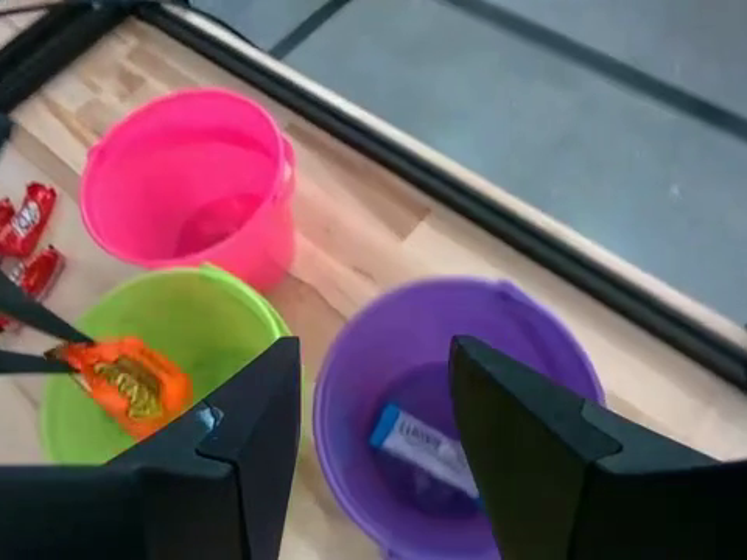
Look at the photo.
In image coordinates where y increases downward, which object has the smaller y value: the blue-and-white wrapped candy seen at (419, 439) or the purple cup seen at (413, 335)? the purple cup
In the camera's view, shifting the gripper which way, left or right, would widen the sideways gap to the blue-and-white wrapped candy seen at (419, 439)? left
